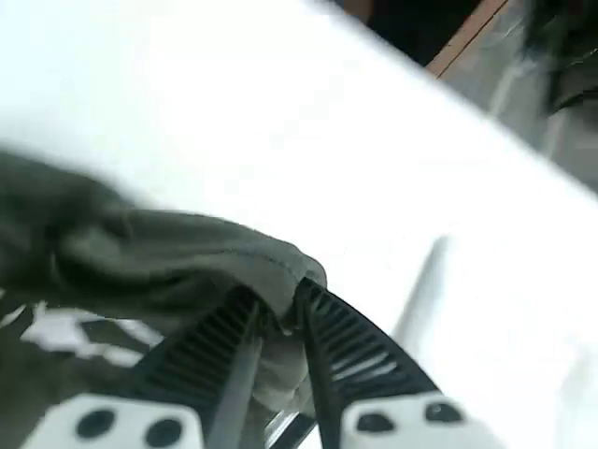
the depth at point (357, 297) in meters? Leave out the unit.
0.314
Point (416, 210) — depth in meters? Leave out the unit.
0.355
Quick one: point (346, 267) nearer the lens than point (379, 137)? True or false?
True
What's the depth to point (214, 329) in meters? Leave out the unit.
0.104
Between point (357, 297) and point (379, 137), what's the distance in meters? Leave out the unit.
0.144
